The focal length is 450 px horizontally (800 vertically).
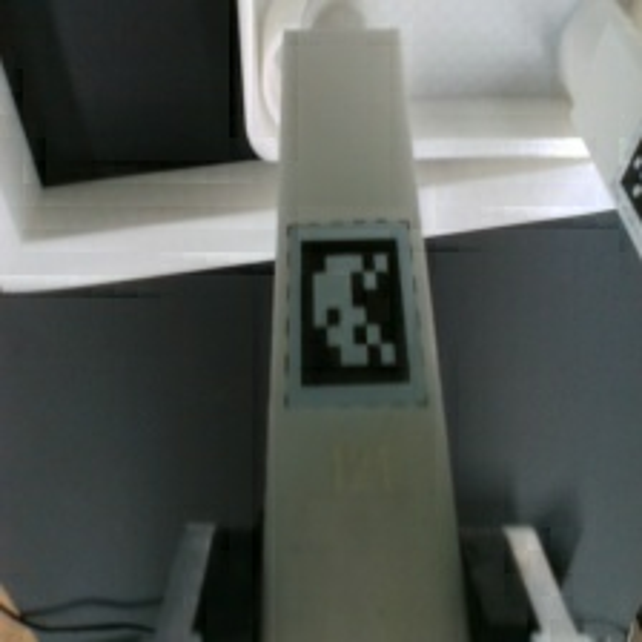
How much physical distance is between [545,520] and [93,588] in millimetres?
443

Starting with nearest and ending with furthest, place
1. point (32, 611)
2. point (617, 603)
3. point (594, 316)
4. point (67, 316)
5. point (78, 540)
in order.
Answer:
point (67, 316)
point (594, 316)
point (78, 540)
point (32, 611)
point (617, 603)

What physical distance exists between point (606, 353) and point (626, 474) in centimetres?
11.4

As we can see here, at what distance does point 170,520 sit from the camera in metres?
0.404

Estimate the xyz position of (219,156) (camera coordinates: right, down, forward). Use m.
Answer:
(-0.062, -0.052, 0.264)

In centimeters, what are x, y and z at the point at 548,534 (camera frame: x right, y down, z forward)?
(22.6, 12.4, 46.0)

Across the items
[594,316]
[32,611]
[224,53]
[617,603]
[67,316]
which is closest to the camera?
[224,53]

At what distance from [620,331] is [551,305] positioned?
65 mm

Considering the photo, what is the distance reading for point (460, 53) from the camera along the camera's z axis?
0.248 meters

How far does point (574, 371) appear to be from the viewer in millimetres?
364

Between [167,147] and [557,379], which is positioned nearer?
[167,147]

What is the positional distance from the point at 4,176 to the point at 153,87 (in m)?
0.081

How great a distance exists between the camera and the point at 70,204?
25.6cm

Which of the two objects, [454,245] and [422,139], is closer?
[422,139]

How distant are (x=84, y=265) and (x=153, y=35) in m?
0.081

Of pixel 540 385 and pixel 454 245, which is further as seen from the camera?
pixel 540 385

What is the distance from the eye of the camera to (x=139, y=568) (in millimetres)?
430

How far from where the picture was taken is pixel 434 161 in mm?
250

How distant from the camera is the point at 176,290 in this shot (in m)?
0.301

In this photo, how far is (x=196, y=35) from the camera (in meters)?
0.237

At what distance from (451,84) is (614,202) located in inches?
3.53

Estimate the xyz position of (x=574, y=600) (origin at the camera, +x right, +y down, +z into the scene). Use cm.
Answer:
(28.7, 18.5, 52.4)

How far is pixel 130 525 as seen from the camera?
1.317ft
